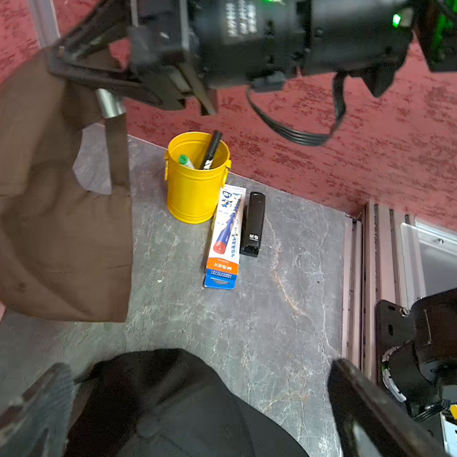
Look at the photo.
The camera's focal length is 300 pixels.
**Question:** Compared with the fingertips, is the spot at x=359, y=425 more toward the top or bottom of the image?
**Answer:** bottom

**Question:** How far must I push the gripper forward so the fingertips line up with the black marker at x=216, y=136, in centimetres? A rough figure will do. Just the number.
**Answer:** 41

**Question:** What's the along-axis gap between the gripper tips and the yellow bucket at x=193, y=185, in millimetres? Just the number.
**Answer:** 358

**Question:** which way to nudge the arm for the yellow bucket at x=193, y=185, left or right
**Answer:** left

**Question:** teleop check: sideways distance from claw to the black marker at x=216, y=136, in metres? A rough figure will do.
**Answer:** right 0.03

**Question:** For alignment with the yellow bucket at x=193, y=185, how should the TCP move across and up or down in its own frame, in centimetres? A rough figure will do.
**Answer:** left 1, then down 9

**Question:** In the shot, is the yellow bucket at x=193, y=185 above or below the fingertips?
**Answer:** above

